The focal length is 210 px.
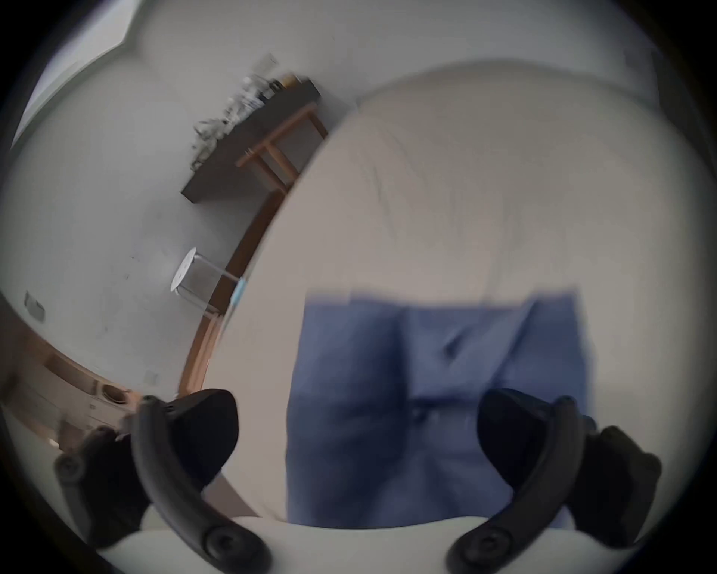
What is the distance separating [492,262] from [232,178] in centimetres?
128.0

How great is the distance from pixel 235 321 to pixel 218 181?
1105mm

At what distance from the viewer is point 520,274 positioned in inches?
6.88

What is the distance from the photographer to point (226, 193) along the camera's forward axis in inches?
53.64

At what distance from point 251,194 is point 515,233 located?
6.281ft

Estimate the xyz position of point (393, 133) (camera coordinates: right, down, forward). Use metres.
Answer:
(0.089, -0.398, 0.451)

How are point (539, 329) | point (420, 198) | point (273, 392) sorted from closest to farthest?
point (539, 329), point (273, 392), point (420, 198)

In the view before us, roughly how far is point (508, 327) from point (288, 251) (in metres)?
0.377

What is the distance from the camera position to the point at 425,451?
150mm

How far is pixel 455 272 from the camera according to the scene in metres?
0.213

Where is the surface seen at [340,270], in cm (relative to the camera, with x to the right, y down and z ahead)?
(-2.6, -2.5, 29.9)

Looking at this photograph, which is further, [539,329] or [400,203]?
[400,203]

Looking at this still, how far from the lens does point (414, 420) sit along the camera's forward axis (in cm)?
16.9

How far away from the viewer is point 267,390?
0.851 feet

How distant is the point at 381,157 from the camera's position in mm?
408

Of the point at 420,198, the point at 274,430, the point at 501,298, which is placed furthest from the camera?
the point at 420,198

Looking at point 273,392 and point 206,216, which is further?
point 206,216

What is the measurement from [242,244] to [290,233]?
53.87 inches

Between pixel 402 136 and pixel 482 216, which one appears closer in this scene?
pixel 482 216

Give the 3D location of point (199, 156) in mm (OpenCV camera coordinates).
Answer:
(-1100, -909, 1007)

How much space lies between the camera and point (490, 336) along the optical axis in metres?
0.168

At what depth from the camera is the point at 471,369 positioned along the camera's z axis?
16.0cm

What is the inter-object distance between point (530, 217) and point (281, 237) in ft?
1.499
